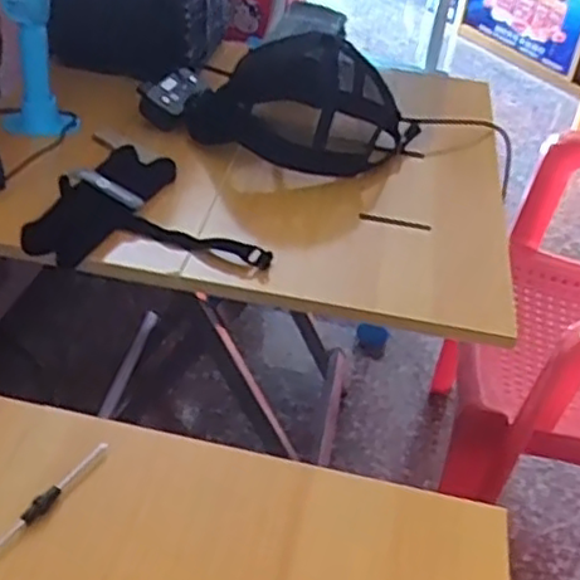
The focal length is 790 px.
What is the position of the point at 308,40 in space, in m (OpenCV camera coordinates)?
(0.020, -0.272, 0.874)

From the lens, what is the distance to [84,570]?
42.0cm

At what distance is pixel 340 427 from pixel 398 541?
0.857 metres

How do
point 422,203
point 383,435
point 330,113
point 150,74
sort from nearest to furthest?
point 422,203, point 330,113, point 150,74, point 383,435

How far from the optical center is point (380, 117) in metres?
0.975

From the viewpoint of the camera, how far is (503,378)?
3.243ft

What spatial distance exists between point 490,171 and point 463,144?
0.248 ft

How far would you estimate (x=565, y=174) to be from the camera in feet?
3.815

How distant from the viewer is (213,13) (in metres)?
1.092

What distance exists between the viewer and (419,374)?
147.2 cm

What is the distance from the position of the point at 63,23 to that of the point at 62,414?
2.486ft

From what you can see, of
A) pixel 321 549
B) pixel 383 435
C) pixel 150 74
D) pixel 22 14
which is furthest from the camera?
pixel 383 435

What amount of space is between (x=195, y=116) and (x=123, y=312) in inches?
23.76

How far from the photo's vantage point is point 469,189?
95.5cm

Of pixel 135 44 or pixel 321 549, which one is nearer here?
pixel 321 549

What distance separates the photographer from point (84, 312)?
4.694 ft

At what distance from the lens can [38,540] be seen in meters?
0.428

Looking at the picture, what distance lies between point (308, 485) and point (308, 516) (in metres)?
0.019

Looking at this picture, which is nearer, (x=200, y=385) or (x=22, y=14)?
(x=22, y=14)

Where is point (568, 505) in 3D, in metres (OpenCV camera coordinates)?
(0.444, 0.344, 1.277)

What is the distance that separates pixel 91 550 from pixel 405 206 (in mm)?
545

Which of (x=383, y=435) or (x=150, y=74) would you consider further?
(x=383, y=435)

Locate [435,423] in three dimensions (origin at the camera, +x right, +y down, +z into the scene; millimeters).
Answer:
(264, 242, 1442)
